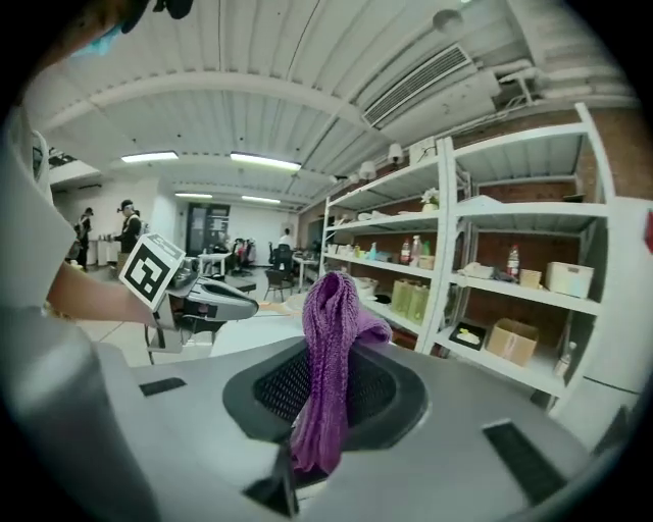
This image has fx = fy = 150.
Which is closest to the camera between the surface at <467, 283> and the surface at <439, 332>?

surface at <467, 283>

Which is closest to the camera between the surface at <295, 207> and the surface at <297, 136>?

surface at <297, 136>

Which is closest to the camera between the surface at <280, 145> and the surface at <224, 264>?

surface at <280, 145>

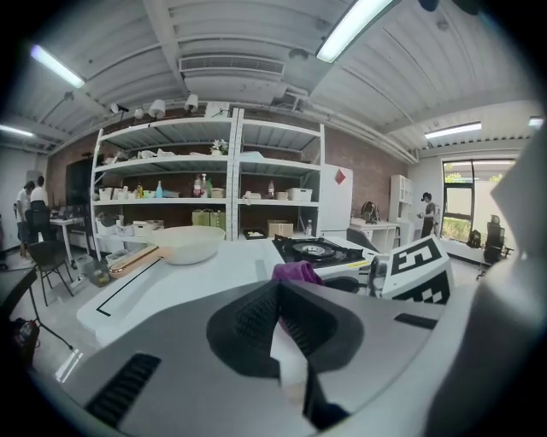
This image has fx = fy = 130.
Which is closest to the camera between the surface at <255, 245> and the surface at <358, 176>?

surface at <255, 245>

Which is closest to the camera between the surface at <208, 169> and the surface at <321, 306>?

surface at <321, 306>

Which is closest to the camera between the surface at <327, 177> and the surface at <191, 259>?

surface at <191, 259>

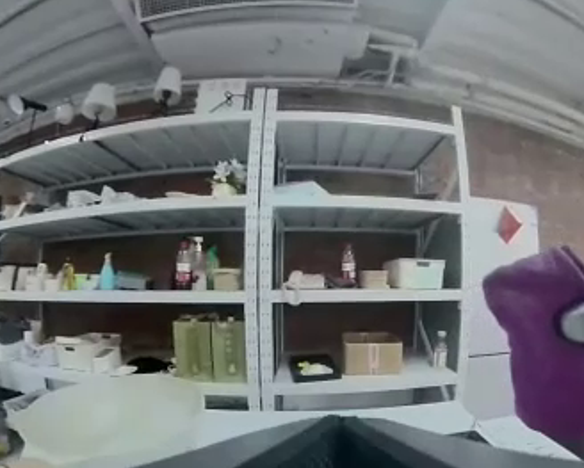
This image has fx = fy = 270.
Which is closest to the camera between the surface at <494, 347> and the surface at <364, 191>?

surface at <494, 347>

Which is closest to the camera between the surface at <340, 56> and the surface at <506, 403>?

surface at <506, 403>

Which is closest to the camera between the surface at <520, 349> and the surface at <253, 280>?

surface at <520, 349>

